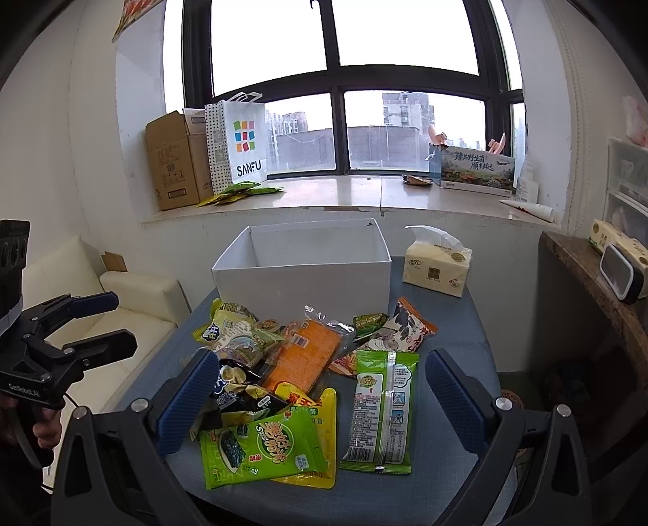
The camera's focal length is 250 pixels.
Weighing the surface at (412, 360) against the surface at (143, 181) for camera distance, the nearer is the surface at (412, 360).
The surface at (360, 83) has a depth from the camera of 0.82 metres.
From the viewpoint of this photo, the surface at (350, 274) is 0.37 metres away.
Seen from the camera, the surface at (265, 397) lies at a depth of 0.25 metres.
